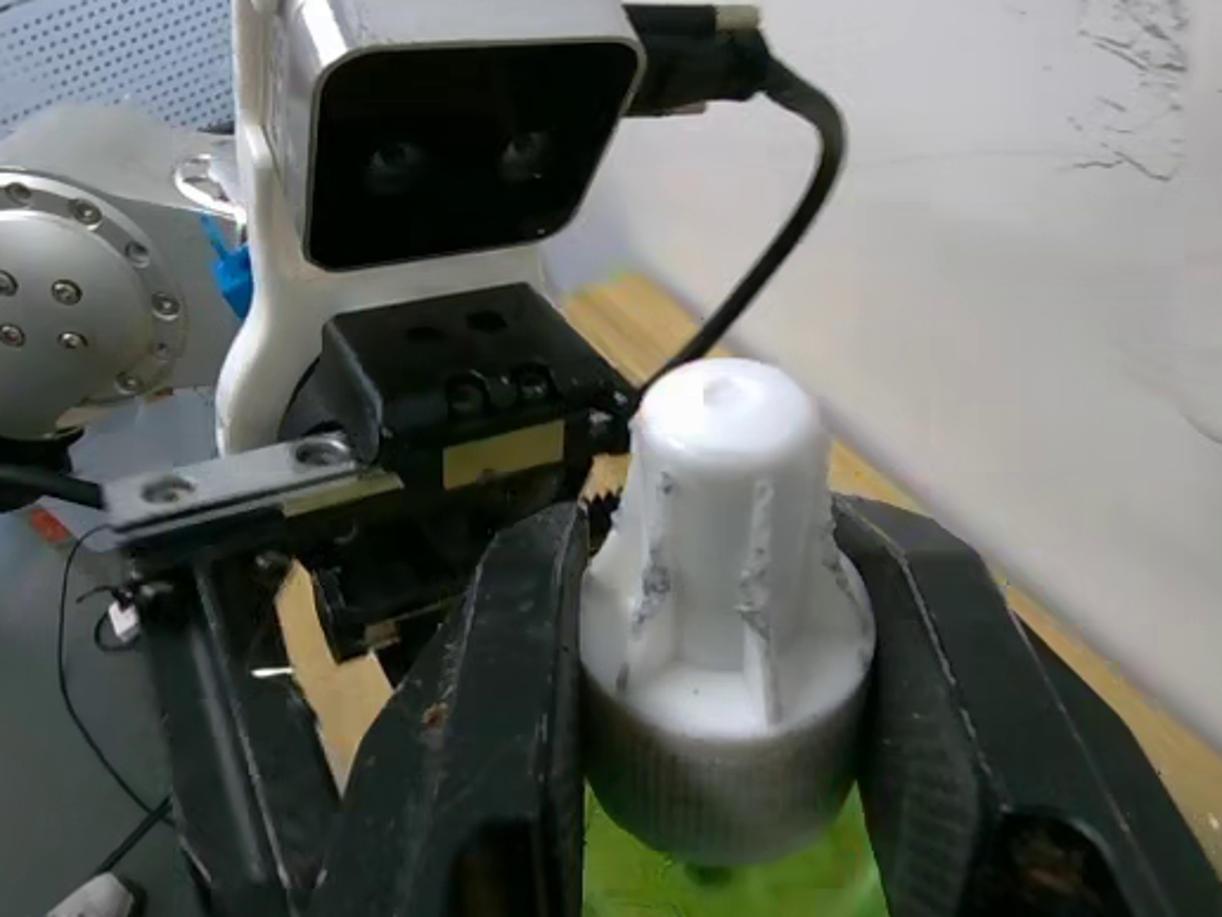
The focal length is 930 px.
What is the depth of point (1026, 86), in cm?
25.1
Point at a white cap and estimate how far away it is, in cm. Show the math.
Position in the image: (725, 610)
Opposite edges: (727, 361), (727, 863)
Apparent size = 863 - 361 = 502 px
Real size: about 4.2 cm
Depth = focal length * real size / apparent size = 930 * 4.2 / 502 = 7.8 cm
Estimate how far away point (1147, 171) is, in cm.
23.2
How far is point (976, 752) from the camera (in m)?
0.061
